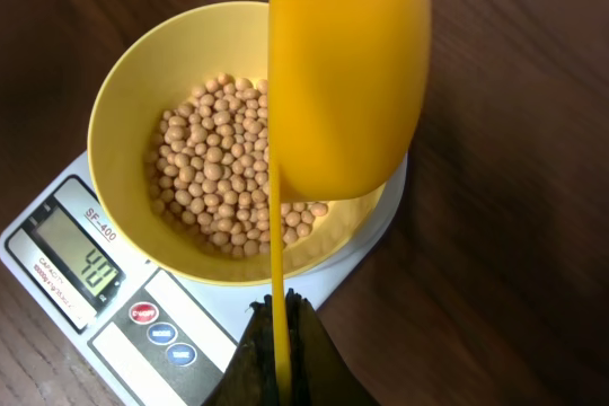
The scoop at (347, 45) is not as close as the small display at (94, 270) to which side edge of the photo, right or left? -> left
After the wrist spins the camera half a turn around its viewing axis, where would the small display at (94, 270) be relative to the scoop at (347, 45): left or right? -> right
Does the scoop at (347, 45) fail to be farther from the lens than the small display at (94, 270)? -> yes
After turning the picture upside down, would the scoop at (347, 45) end up nearer the top edge than the small display at (94, 270)? -> no
To focus on the scoop at (347, 45) instead of the small display at (94, 270), should a photographer set the lens nearer or farther? -> nearer
